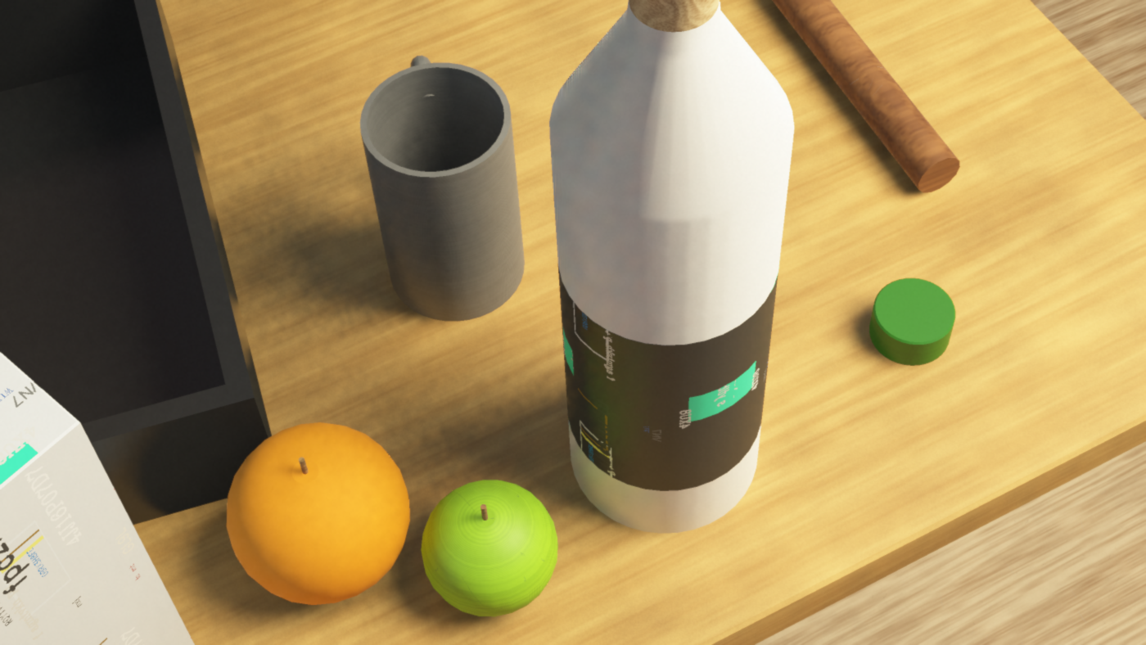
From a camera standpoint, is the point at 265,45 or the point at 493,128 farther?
the point at 265,45

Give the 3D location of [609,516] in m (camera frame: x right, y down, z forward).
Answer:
(0.017, 0.089, 0.794)

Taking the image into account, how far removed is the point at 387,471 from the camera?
746 mm

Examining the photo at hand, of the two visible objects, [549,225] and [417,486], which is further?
[549,225]

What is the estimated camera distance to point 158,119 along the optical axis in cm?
93.8

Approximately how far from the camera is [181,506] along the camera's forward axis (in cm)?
80.1

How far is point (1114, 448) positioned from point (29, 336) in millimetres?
532

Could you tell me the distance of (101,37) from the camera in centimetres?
94.4

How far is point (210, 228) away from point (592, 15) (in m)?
0.280

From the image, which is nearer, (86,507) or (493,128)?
(86,507)

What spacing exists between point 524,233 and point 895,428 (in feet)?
0.703

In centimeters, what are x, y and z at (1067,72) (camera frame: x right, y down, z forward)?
(26.8, -13.6, 94.0)

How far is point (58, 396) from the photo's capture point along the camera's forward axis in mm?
839

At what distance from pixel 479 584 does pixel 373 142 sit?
0.215 m

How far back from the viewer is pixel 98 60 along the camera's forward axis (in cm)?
95.7

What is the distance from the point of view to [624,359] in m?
0.677

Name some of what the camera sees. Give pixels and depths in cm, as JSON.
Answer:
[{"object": "cylinder", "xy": [912, 322], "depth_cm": 82.7}]

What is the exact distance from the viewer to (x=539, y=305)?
86.4cm
